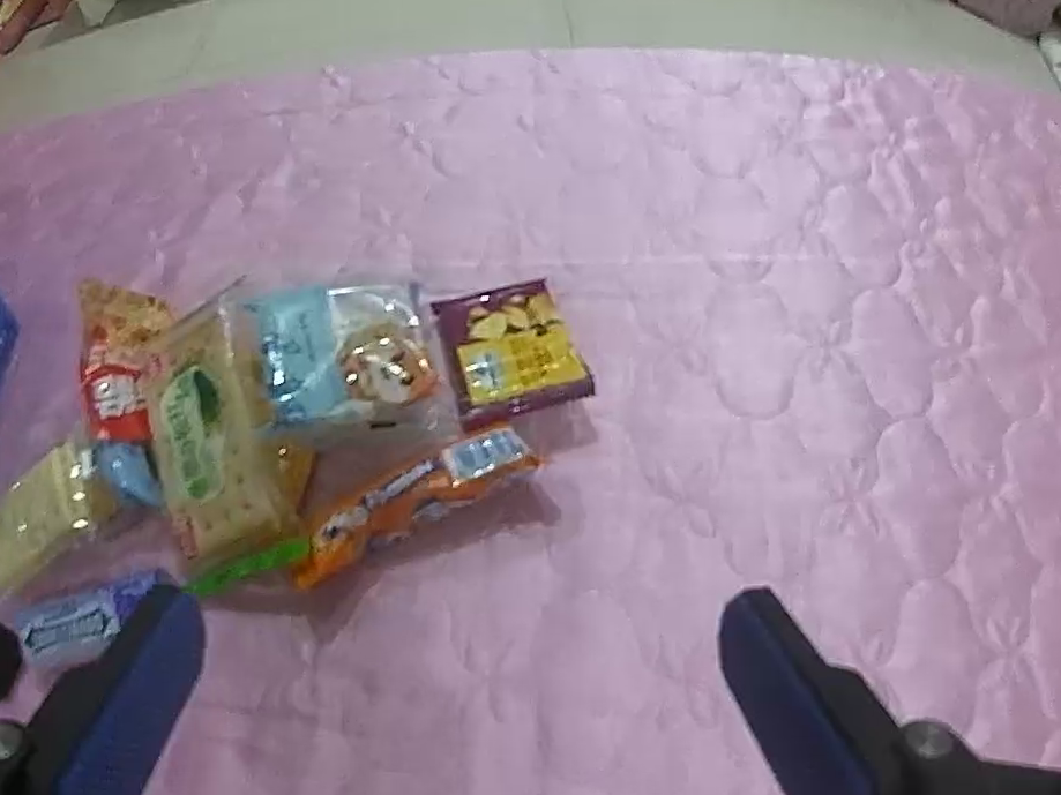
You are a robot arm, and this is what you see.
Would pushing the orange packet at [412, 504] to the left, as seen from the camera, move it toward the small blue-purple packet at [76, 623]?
yes
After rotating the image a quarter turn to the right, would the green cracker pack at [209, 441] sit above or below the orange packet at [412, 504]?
above
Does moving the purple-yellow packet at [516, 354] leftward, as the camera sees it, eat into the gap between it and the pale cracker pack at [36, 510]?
yes
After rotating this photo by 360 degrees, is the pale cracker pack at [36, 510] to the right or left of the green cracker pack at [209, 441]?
left
